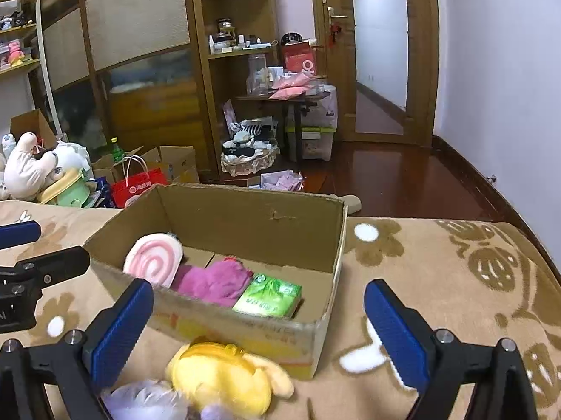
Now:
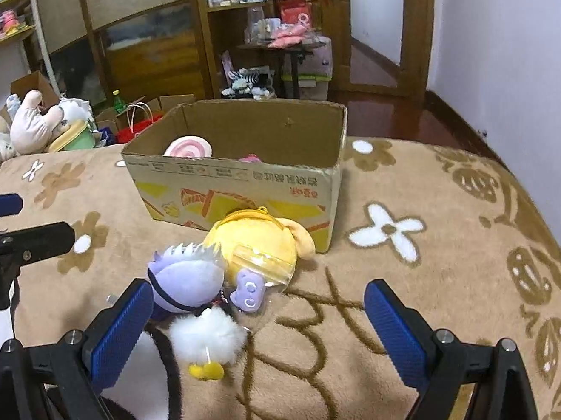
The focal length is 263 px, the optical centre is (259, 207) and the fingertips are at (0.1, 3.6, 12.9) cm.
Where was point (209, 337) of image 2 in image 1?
out of view
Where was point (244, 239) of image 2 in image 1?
[209, 379]
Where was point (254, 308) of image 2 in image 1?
out of view
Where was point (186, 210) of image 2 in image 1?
[154, 319]
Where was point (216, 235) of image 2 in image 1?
[179, 367]
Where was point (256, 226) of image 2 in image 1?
[222, 367]
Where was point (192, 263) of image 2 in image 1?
[147, 409]
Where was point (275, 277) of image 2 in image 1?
out of view
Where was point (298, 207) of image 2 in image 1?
[274, 347]
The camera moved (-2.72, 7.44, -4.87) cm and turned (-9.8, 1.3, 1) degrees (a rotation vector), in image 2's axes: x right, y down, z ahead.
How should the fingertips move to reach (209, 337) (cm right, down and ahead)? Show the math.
Match in image 1: out of view, so can't triangulate
Depth ≈ 17.9 cm
Right of the camera ≈ -3.7 cm
Down from the camera ≈ 9.8 cm
Offset = (right, down, depth) - fingertips = (-3.7, 9.8, 17.9) - (0.1, 3.6, 12.9) = (-3.8, 6.2, 5.0) cm
Would the fingertips close on that exact spot? no
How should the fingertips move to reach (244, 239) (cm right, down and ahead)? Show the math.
Match in image 1: (209, 379)
Lens distortion: too large to triangulate
Depth ≈ 23.8 cm
Right of the camera = (x - centre x) × depth / focal length = (244 - 259) × 23.8 / 263 = -1.4 cm
Down from the camera = (y - centre y) × depth / focal length = (239 - 207) × 23.8 / 263 = 2.9 cm
Offset = (right, down, depth) - fingertips = (-1.4, 2.9, 23.8) - (0.1, 3.6, 12.9) = (-1.5, -0.7, 10.9) cm
Would the fingertips close on that exact spot? no
